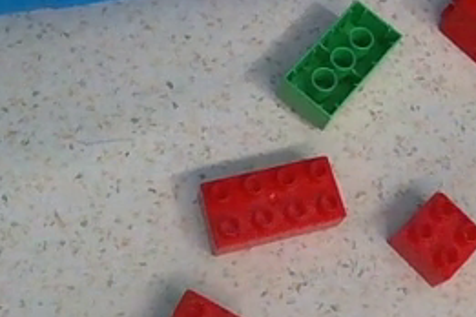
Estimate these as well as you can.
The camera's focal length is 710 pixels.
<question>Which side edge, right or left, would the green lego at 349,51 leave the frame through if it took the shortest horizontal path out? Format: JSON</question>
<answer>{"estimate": "right"}</answer>
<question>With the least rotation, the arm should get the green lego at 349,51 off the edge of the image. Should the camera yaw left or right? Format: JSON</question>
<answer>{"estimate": "left"}</answer>
